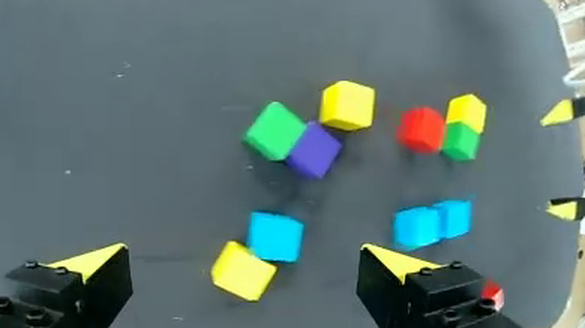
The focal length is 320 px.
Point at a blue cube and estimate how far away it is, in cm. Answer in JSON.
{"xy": [275, 235], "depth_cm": 21.2}
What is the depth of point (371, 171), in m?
0.27
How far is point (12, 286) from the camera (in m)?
0.06
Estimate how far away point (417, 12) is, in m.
0.30
